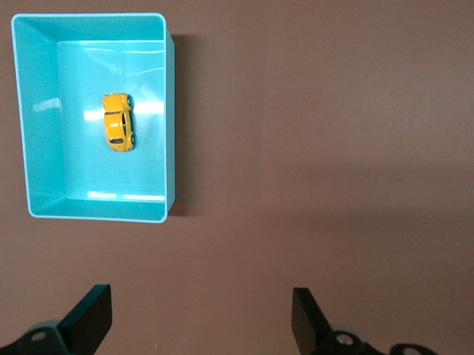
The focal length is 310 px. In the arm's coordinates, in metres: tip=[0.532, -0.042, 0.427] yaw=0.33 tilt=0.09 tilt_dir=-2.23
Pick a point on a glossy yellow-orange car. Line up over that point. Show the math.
Glossy yellow-orange car: pixel (119, 131)
Going straight down, the gripper lands at: (233, 190)
Gap right in the picture ≈ -0.198 m
Gap up in the picture ≈ 0.114 m
Picture right, in the arm's axes = (cos(yaw), sin(yaw)) = (cos(0.33), sin(0.33)) = (0.946, 0.324)
Picture up, in the arm's axes = (-sin(yaw), cos(yaw)) = (-0.324, 0.946)
Move = gap right * picture right + gap up * picture up = -0.198 * (0.946, 0.324) + 0.114 * (-0.324, 0.946) = (-0.224, 0.044) m
Target = tip + move = (0.532, -0.042) + (-0.224, 0.044) = (0.308, 0.002) m
Distance to move = sqrt((-0.224)^2 + 0.044^2) = 0.228 m
Lined up to begin with (within 0.02 m)? 0.228 >= 0.02, so no
